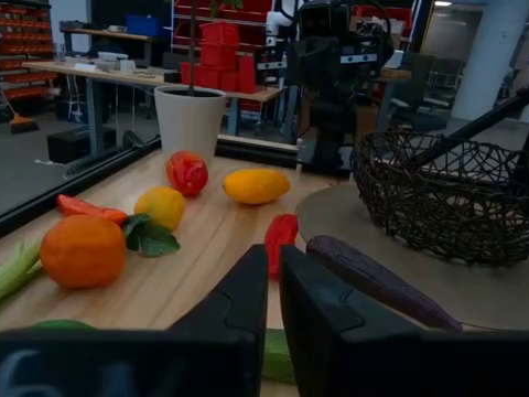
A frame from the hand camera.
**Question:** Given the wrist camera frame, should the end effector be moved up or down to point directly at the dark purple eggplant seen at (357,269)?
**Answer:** Down

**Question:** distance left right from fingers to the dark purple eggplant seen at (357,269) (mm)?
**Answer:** 107 mm to the right

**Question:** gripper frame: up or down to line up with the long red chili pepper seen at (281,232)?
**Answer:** Down

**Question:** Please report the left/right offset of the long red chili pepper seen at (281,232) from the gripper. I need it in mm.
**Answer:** 31 mm to the right

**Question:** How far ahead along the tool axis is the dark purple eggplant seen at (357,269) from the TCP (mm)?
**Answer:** 235 mm

